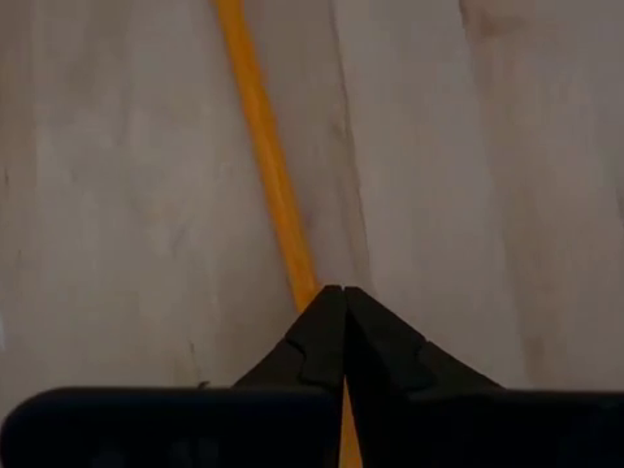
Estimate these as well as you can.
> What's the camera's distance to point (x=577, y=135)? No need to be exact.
15 centimeters or so.
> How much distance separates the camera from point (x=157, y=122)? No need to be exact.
Roughly 12 centimeters from the viewpoint.
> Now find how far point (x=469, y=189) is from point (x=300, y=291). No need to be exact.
The distance is about 6 centimeters.
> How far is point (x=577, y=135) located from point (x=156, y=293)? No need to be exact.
~15 centimeters
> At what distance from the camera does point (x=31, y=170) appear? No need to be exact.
Depth: 11 centimeters.
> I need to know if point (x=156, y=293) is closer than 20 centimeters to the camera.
yep
